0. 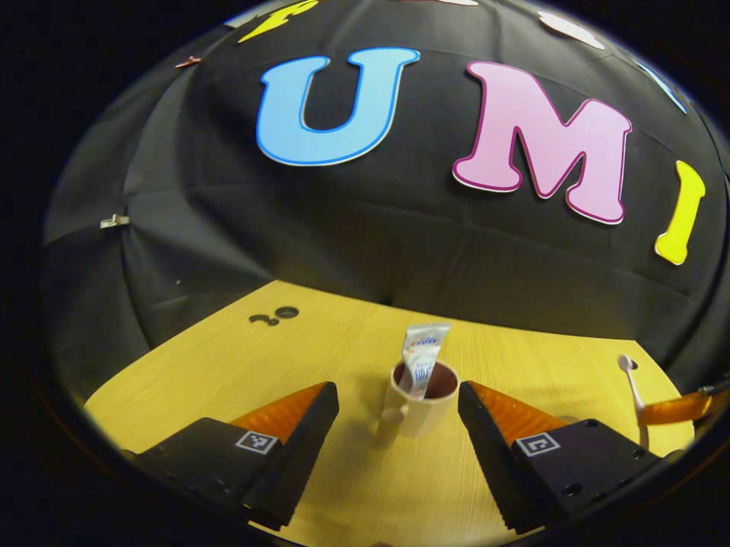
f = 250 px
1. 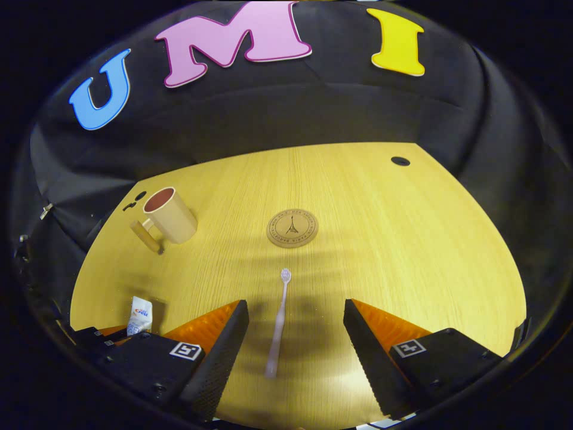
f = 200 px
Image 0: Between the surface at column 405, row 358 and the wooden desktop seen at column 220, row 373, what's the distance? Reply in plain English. They're about 28.1 centimeters apart.
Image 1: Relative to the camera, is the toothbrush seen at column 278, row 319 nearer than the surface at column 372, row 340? Nope
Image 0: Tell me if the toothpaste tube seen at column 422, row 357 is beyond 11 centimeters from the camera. Yep
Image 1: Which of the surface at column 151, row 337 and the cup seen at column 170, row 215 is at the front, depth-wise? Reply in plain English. That would be the surface at column 151, row 337.
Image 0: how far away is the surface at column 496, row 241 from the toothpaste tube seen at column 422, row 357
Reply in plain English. About 28.0 centimeters apart.
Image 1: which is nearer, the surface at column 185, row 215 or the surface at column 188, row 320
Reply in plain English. The surface at column 188, row 320 is closer to the camera.
